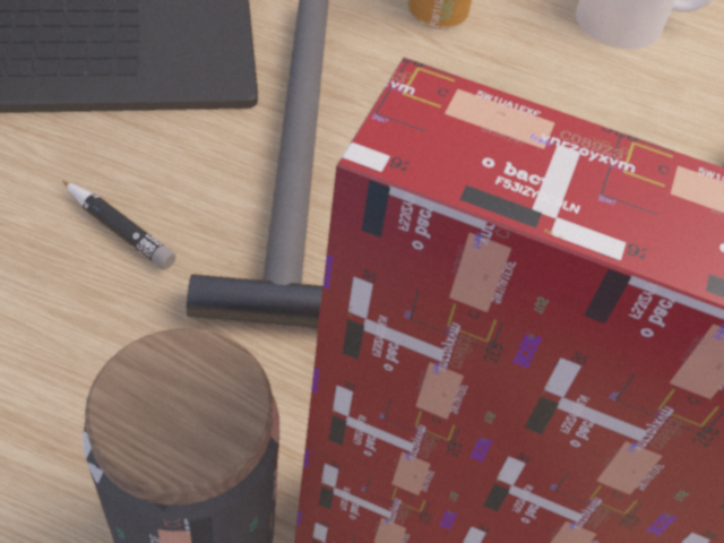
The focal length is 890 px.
How much distance separates the camera from the marker at <123, 227>? Tell me briefly. That's 56.9 centimetres.
Quick one: the hammer at <286, 205> or the spot at <67, 46>, which is farther out from the camera? Tell me briefly. The spot at <67, 46> lies farther out.
Say the depth of the jar at <183, 441>. Tell me briefly. 34.1 centimetres, roughly.
What's the distance from my viewpoint to the spot at <629, 307>? Tell me briefly. 23.4 centimetres from the camera.
I'm trying to figure out how much farther back the spot at <160, 54> is than the spot at <460, 408>. Any idea? Tell me briefly. 37.1 centimetres more distance.
What's the distance from my viewpoint to the spot at <52, 96>? Tell me briefly. 63.5 centimetres from the camera.
